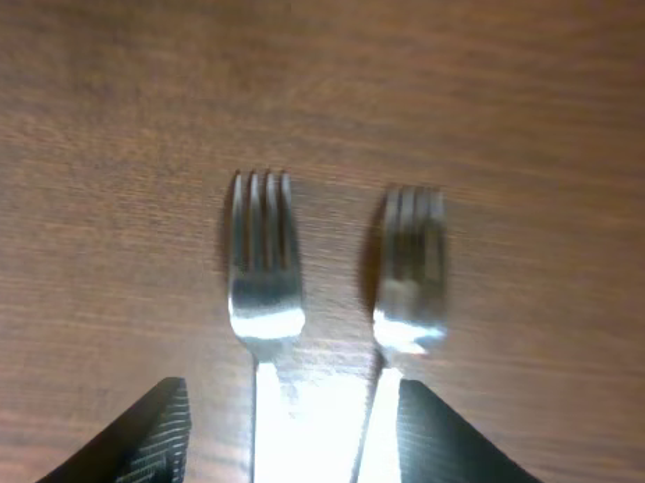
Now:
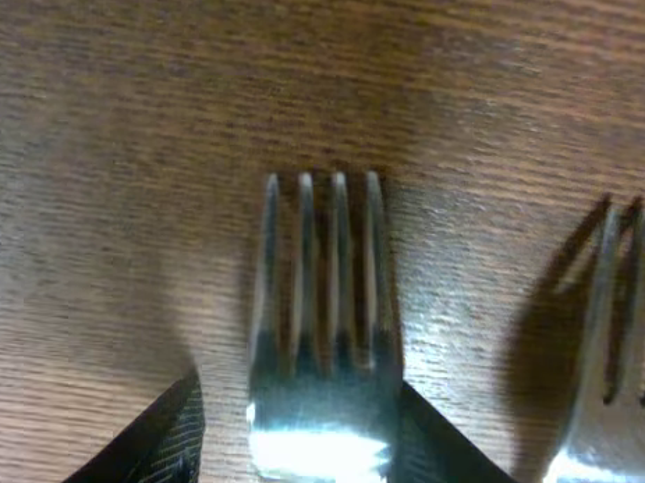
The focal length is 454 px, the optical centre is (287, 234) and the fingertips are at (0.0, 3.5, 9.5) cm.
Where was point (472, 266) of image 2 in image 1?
[332, 220]
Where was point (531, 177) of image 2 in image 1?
[354, 174]
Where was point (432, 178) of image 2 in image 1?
[306, 175]
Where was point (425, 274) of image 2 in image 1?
[309, 225]
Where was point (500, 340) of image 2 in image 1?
[351, 262]
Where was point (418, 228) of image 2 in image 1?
[303, 201]
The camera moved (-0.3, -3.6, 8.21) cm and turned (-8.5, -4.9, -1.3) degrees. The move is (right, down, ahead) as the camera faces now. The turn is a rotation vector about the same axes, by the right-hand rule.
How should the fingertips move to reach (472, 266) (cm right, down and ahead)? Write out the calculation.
Same point in image 1: (332, 220)
Lens distortion: small
Corrected for the turn = (332, 220) rotated by (8.5, 4.9, 1.3) degrees = (374, 153)
Disparity in y = 153 − 266 = -113 px
Pixels from centre = 153 − 234 = -81 px
Depth = (focal length × move down − pixels from centre × move ahead) / disparity = (454 × (-3.6) − (-81) × 8.21) / (-113) = (-1634.4 − (-665.01)) / (-113) = -969.39 / (-113) = 8.6 cm
Right of the camera = (x − centre x) × depth / focal length = (472 − 287) × 8.6 / 454 = 3.5 cm
Down from the camera = (y − centre y) × depth / focal length = (266 − 234) × 8.6 / 454 = 0.6 cm
From the fingertips = (right, down, depth) − fingertips = (3.5, 0.6, 8.6) − (0.0, 3.5, 9.5) = (3.5, -2.9, -0.9) cm
Between the fingers? no
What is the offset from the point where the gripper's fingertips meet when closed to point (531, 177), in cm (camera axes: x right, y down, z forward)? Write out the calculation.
Same point in image 1: (354, 174)
Lens distortion: small
Corrected for the turn = (354, 174) rotated by (8.5, 4.9, 1.3) degrees = (399, 104)
Disparity in x = 399 − 531 = -132 px
Pixels from centre = 399 − 287 = 112 px
Depth = (focal length × move right − pixels from centre × move ahead) / disparity = (454 × (-0.3) − 112 × 8.21) / (-132) = (-136.2 − 919.52) / (-132) = -1055.72 / (-132) = 8.0 cm
Right of the camera = (x − centre x) × depth / focal length = (531 − 287) × 8.0 / 454 = 4.3 cm
Down from the camera = (y − centre y) × depth / focal length = (177 − 234) × 8.0 / 454 = -1.0 cm
From the fingertips = (right, down, depth) − fingertips = (4.3, -1.0, 8.0) − (0.0, 3.5, 9.5) = (4.3, -4.5, -1.5) cm
Between the fingers? no
